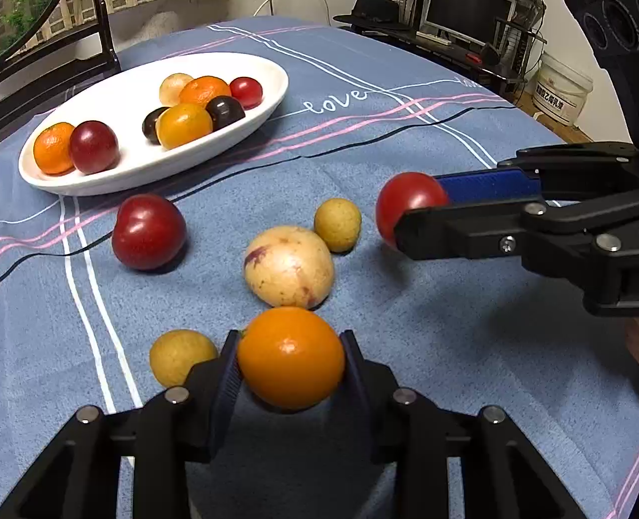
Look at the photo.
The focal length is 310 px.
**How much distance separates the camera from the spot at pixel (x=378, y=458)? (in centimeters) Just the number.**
6.8

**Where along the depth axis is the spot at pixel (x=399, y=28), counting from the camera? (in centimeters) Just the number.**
92.9

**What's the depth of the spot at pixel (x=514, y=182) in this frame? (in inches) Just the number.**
4.2

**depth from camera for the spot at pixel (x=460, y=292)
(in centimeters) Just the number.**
15.0

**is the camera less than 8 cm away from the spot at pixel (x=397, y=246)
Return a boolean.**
false

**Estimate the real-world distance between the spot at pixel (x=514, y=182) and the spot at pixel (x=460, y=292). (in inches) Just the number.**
2.6

